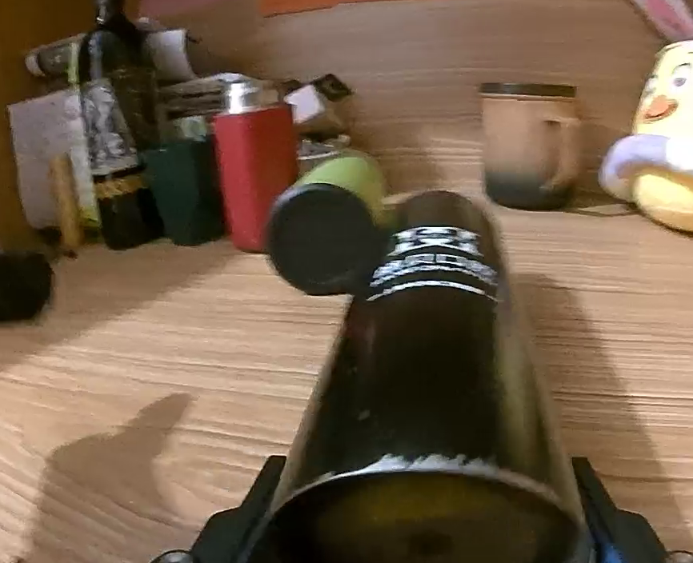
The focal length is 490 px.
Distance between the point at (77, 305) and the point at (646, 284) please
I need it in cm. roughly 38.6 centimeters
please estimate depth for the point at (320, 201)
I need it in cm. roughly 26.9 centimeters
Tell me the distance from the viewpoint to the point at (29, 440). I need it in cm. roughly 18.2 centimeters
ok so the point at (77, 305) and the point at (109, 193), which one is further away from the camera in this shot the point at (109, 193)
Depth reading at the point at (341, 3)? I need it in cm. roughly 47.8 centimeters
Is the gap between the camera and the point at (646, 284) smaller than 10 centimeters? Write 1 for yes and 0 for no. 0
Give the depth of the point at (71, 549) relative to the camera. I need it in cm. roughly 12.6 centimeters
